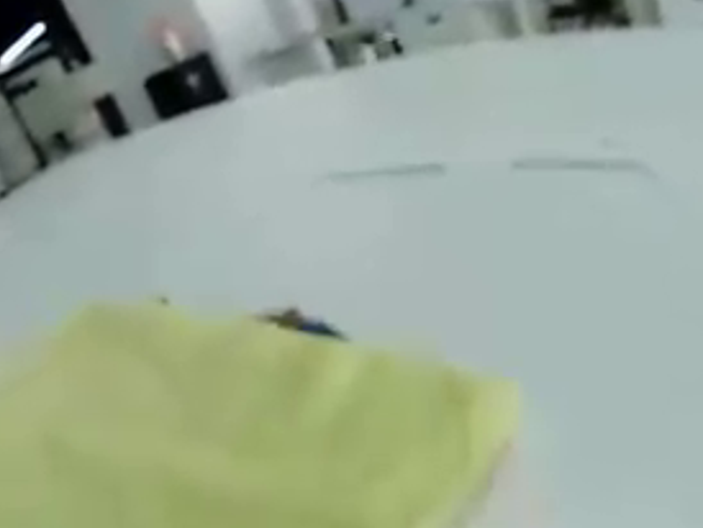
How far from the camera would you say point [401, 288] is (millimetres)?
302
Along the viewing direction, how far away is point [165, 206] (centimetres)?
60.4
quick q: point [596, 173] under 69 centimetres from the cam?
yep
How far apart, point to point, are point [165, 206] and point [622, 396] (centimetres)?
53.7
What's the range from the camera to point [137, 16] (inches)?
106.5
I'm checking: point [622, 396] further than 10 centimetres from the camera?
yep
